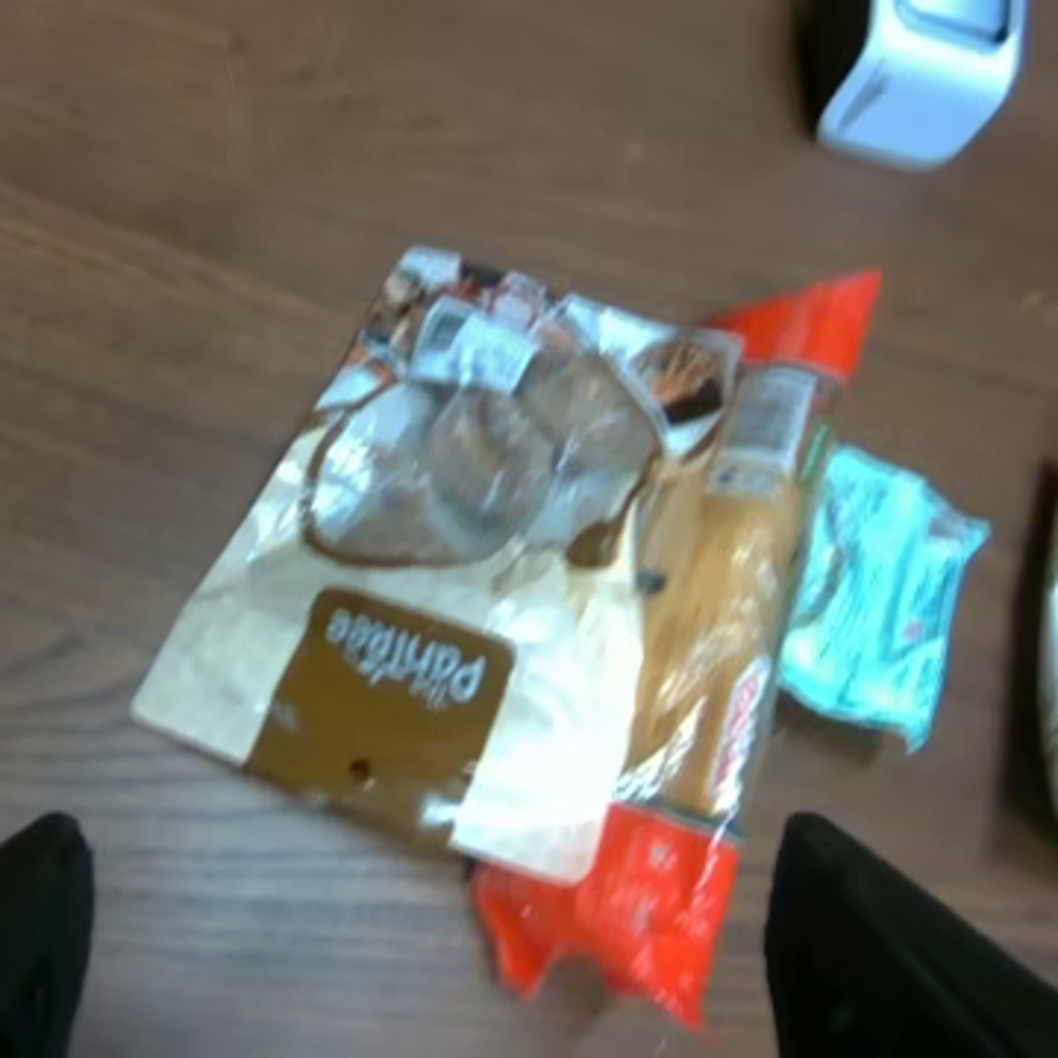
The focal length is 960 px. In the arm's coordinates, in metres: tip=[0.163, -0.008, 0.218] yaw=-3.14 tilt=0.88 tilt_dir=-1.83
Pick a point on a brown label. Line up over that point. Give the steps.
Brown label: pixel (395, 680)
Spot straight below the gripper: (192, 900)
Gap right in the picture ~ 0.054 m
Gap up in the picture ~ 0.066 m
Picture right, in the arm's axes = (cos(yaw), sin(yaw)) = (cos(-3.14), sin(-3.14)) = (-1.000, -0.002)
Picture up, in the arm's axes = (-sin(yaw), cos(yaw)) = (0.002, -1.000)
Move = gap right * picture right + gap up * picture up = 0.054 * (-1.000, -0.002) + 0.066 * (0.002, -1.000) = (-0.054, -0.066) m
Target = tip + move = (0.163, -0.008) + (-0.054, -0.066) = (0.109, -0.074) m
Length of the move = sqrt((-0.054)**2 + (-0.066)**2) = 0.085 m
Lined up already (within 0.02 m)? 0.085 >= 0.02, so no
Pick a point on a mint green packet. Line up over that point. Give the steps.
Mint green packet: pixel (891, 542)
Spot straight below the gripper: (192, 900)
Gap right in the picture ~ 0.268 m
Gap up in the picture ~ 0.142 m
Picture right, in the arm's axes = (cos(yaw), sin(yaw)) = (cos(-3.14), sin(-3.14)) = (-1.000, -0.002)
Picture up, in the arm's axes = (-sin(yaw), cos(yaw)) = (0.002, -1.000)
Move = gap right * picture right + gap up * picture up = 0.268 * (-1.000, -0.002) + 0.142 * (0.002, -1.000) = (-0.268, -0.143) m
Target = tip + move = (0.163, -0.008) + (-0.268, -0.143) = (-0.105, -0.151) m
Length of the move = sqrt((-0.268)**2 + (-0.143)**2) = 0.304 m
Lined up already (within 0.02 m)? 0.304 >= 0.02, so no
